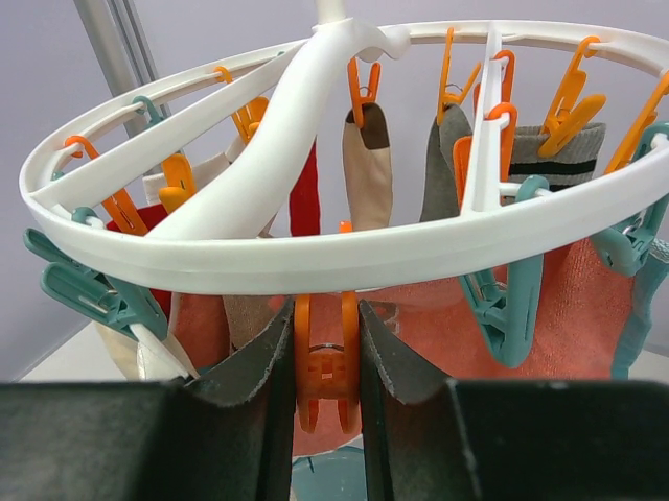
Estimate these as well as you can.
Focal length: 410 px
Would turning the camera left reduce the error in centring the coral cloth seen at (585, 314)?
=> No
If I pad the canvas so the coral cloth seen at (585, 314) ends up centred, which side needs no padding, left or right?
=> Left
